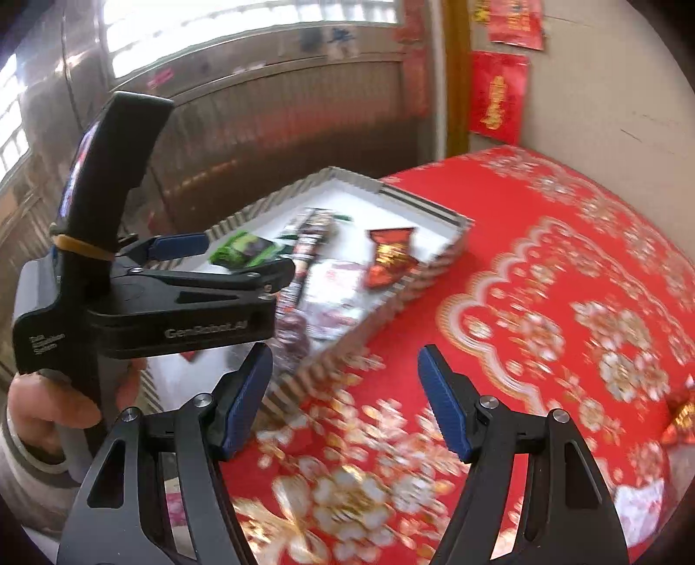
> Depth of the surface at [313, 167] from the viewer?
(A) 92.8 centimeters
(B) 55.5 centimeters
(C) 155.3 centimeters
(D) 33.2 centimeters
(B) 55.5 centimeters
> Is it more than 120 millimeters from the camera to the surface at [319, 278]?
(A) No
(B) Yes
(B) Yes
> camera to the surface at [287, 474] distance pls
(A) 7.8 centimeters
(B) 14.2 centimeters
(B) 14.2 centimeters
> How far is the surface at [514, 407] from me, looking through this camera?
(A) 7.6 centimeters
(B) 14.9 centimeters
(B) 14.9 centimeters
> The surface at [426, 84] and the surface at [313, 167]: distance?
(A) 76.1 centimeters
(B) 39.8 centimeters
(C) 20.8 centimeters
(B) 39.8 centimeters
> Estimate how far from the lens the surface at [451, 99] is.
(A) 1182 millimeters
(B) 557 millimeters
(B) 557 millimeters
